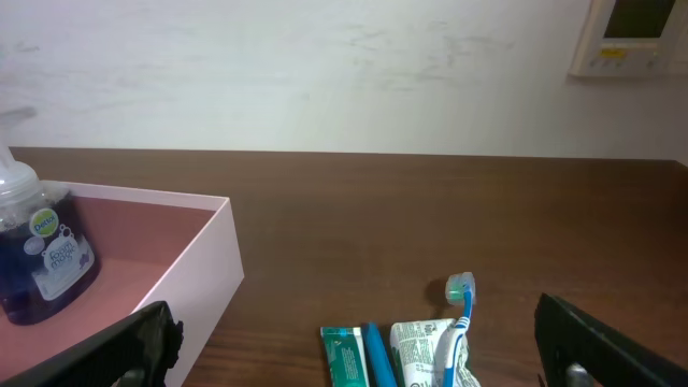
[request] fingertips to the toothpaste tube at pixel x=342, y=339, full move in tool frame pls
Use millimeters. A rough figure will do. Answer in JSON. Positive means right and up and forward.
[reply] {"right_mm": 0, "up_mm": -149, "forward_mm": 131}
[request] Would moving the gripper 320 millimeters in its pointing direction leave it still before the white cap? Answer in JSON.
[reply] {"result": false}
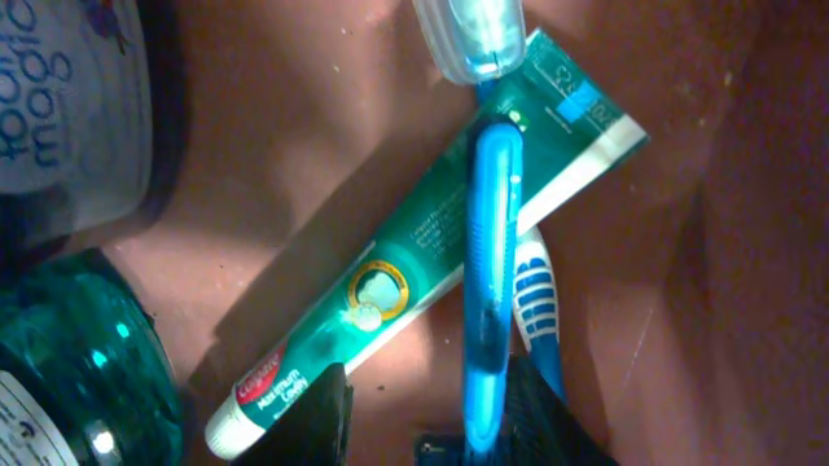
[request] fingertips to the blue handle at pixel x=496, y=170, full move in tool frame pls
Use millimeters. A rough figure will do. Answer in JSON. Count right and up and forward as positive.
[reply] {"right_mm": 18, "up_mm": 46, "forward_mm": 13}
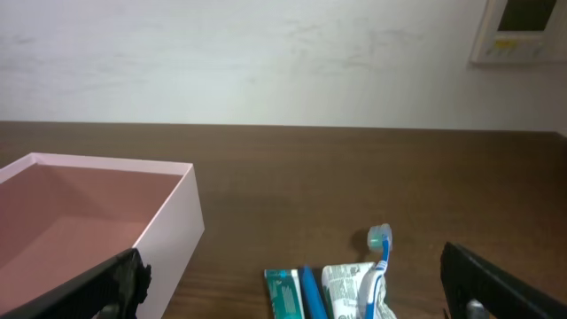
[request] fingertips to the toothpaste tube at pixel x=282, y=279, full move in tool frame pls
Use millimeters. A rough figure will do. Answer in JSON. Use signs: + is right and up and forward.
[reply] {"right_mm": 0, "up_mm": -149, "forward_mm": 131}
